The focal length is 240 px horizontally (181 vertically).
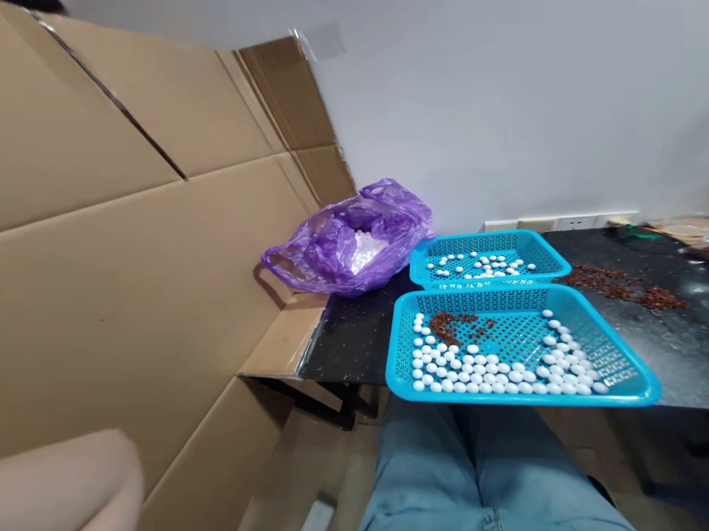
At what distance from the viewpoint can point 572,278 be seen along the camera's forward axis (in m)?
0.391

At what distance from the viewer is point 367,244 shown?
630 mm

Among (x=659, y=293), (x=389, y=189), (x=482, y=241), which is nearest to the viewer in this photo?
(x=659, y=293)

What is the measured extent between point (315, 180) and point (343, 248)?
10.52 inches

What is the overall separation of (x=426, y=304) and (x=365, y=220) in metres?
0.353

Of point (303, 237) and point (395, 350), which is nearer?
point (395, 350)

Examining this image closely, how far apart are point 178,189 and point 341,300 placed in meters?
0.363

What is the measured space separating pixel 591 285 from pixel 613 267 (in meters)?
0.090

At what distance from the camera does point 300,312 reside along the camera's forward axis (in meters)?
0.535

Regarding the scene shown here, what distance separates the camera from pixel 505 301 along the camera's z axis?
369mm

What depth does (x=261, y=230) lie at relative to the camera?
51.6cm

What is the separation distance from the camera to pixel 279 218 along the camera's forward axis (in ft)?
1.870

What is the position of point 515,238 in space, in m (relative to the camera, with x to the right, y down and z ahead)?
(0.383, -0.085, 0.506)

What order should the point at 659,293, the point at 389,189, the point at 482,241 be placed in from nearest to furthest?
the point at 659,293, the point at 482,241, the point at 389,189

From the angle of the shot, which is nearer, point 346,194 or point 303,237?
point 303,237

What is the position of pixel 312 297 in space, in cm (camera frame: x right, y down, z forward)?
(-9.2, 9.7, 56.4)

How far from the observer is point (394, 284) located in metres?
0.553

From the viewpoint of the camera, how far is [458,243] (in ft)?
1.797

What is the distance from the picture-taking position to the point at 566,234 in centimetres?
52.8

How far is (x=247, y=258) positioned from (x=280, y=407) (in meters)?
0.404

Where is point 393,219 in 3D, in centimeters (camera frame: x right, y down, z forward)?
(9.7, -14.9, 56.7)

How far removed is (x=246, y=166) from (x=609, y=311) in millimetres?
727
